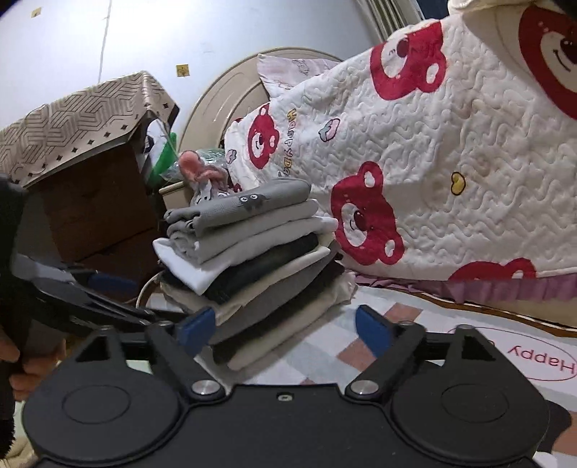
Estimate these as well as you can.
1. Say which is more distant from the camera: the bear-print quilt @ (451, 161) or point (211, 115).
point (211, 115)
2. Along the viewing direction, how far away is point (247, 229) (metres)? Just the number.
0.433
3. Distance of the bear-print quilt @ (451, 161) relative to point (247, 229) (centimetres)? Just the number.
38.1
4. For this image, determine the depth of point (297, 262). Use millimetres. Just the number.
491
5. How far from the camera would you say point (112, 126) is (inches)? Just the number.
22.0
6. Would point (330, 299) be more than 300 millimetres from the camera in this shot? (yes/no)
yes
